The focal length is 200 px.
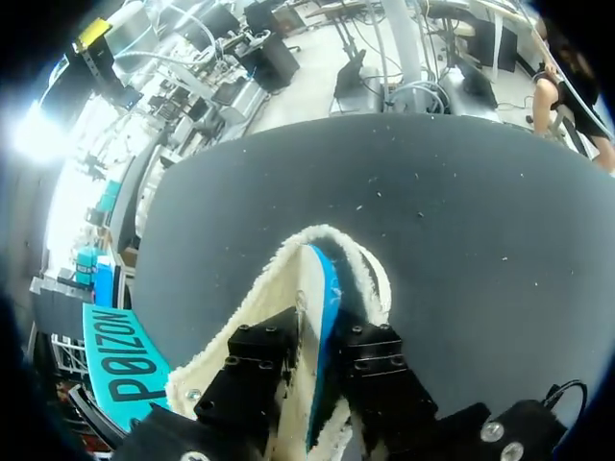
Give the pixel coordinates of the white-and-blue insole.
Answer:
(327, 279)

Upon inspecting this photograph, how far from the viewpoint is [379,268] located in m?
0.138

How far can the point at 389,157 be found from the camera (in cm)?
15.4

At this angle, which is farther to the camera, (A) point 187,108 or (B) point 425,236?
(A) point 187,108

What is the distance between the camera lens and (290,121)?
4.547ft

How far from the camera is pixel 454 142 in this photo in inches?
5.15

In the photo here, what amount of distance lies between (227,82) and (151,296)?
188.1 cm

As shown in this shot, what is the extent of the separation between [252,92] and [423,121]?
1.944m

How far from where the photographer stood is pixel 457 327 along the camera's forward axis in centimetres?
10.1

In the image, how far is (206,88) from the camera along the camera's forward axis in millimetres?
1314

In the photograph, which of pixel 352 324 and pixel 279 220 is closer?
pixel 352 324

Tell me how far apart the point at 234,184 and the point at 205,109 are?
7.206 ft

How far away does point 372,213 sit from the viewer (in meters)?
0.149

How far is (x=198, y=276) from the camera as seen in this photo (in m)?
0.223

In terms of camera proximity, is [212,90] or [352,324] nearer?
[352,324]

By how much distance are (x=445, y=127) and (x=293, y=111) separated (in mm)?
1593

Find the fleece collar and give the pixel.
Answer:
(279, 279)

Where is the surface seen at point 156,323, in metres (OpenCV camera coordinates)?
(-0.286, 0.157, 0.261)

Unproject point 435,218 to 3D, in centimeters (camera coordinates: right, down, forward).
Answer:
(8.8, -1.3, 12.7)
